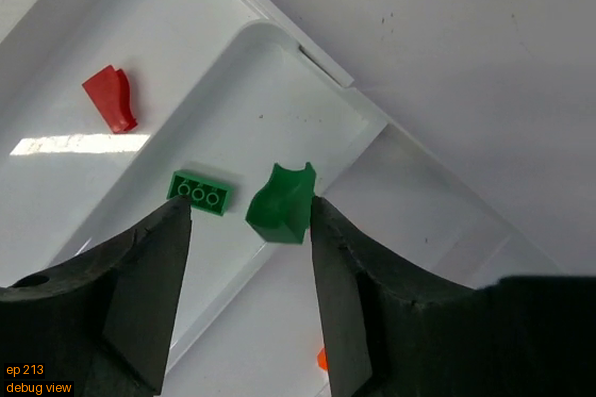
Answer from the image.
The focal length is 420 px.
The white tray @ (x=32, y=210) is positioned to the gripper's left.
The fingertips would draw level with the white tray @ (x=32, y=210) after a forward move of 5 cm.
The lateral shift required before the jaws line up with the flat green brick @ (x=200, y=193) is 3 cm to the left.
